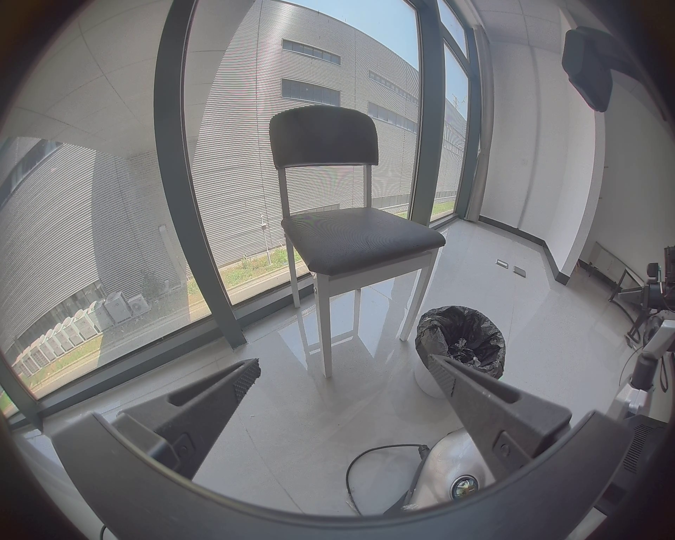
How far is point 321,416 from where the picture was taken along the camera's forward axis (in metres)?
0.450

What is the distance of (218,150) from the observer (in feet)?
1.525

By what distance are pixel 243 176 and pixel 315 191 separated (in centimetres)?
29.3

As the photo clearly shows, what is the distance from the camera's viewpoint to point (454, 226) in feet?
6.432

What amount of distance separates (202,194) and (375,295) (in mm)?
871

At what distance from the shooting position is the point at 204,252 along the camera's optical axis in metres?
0.440

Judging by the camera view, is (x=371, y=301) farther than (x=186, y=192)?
Yes

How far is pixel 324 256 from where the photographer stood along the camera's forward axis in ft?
1.107

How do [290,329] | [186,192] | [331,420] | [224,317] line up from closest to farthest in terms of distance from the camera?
1. [186,192]
2. [331,420]
3. [224,317]
4. [290,329]

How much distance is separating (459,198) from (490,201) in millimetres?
502

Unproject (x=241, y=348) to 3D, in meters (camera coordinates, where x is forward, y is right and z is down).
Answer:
(0.630, -0.376, 0.296)

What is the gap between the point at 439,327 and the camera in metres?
0.438

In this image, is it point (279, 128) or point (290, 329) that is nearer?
point (279, 128)

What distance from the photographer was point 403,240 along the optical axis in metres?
0.399

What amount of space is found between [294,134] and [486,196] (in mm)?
2888

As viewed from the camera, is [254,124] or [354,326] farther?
[354,326]

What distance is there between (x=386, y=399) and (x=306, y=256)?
19.80 inches

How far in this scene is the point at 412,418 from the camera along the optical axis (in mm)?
434

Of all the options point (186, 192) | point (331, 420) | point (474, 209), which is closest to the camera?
point (186, 192)

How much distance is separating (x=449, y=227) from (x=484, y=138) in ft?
4.585

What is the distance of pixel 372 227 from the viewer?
46.3 cm

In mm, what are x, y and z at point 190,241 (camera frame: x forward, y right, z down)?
(400, -393, -82)

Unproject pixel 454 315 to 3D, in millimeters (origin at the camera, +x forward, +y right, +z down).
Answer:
(491, 355, 132)
